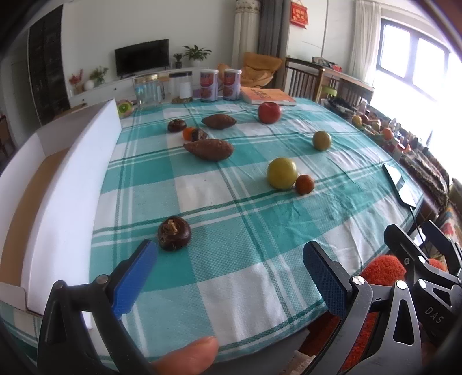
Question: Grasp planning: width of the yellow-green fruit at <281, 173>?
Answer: 49 millimetres

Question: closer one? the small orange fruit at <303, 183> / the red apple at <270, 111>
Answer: the small orange fruit

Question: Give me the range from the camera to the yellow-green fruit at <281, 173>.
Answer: 261 millimetres

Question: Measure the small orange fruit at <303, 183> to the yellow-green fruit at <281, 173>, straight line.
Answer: 42 millimetres

